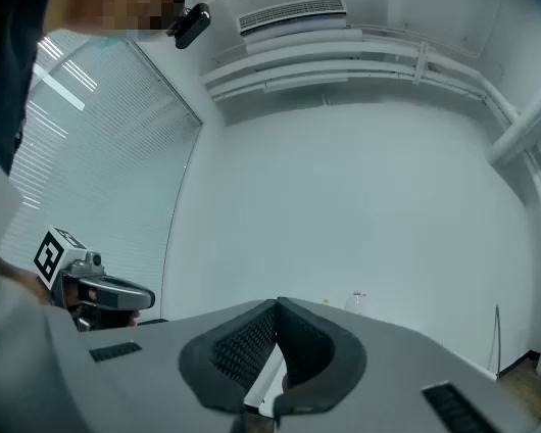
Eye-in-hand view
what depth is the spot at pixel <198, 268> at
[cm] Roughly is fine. It's 112 cm away.
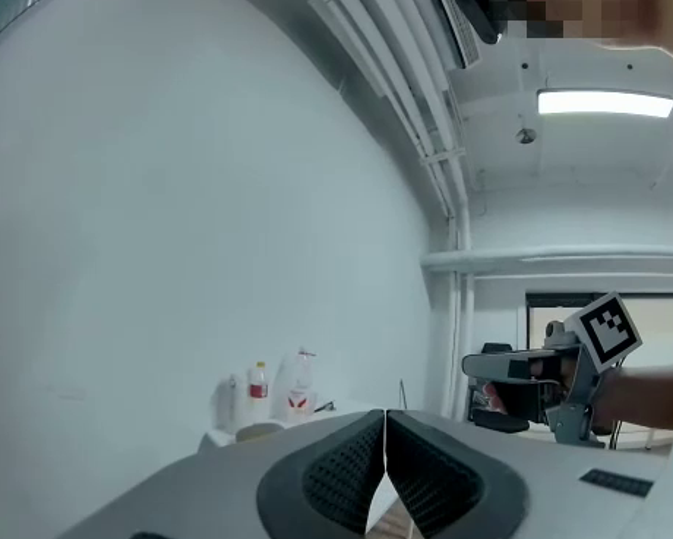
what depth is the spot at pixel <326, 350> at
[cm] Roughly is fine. It's 110 cm away.
